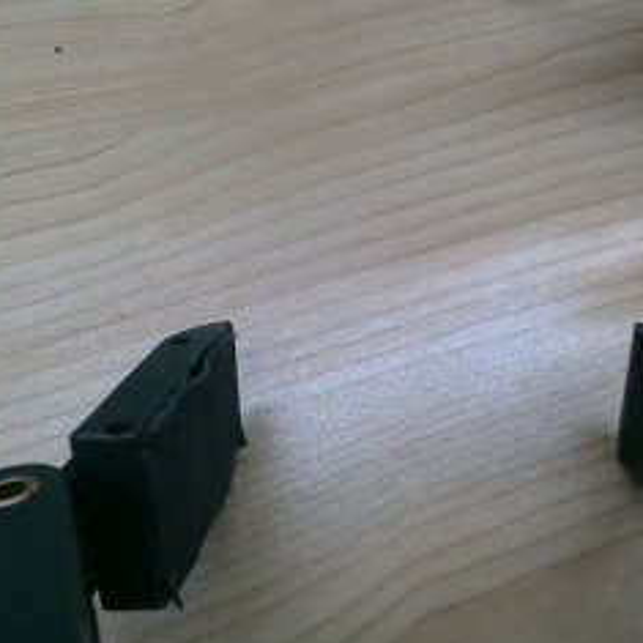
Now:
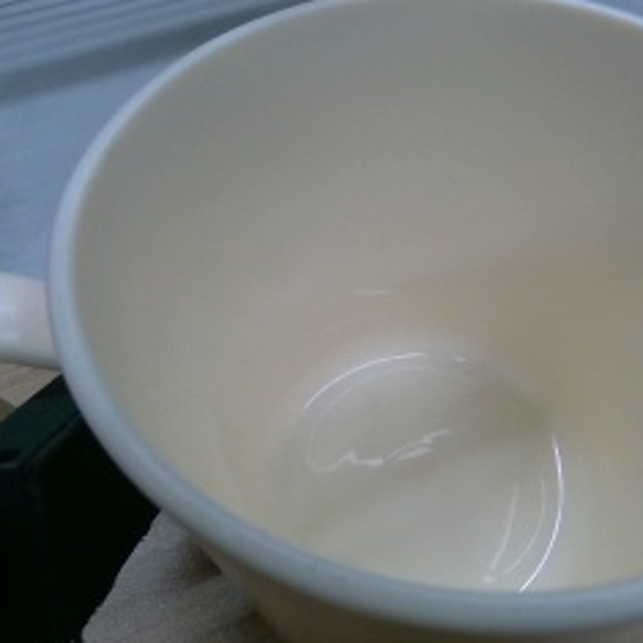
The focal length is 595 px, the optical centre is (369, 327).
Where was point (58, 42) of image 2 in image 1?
out of view
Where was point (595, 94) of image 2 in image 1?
out of view
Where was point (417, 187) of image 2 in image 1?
out of view
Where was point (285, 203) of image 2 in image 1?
out of view
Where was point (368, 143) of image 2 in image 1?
out of view
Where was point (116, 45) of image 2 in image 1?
out of view
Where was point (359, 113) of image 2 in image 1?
out of view
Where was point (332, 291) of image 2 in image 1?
out of view
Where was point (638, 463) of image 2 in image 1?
out of view
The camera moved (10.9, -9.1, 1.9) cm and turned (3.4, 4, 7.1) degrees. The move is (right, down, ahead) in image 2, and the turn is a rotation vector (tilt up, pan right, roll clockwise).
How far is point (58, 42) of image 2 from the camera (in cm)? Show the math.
Same point in image 1: out of view, so can't triangulate
Depth ≈ 20.8 cm
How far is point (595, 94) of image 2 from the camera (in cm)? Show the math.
Same point in image 1: out of view, so can't triangulate
Depth ≈ 9.2 cm
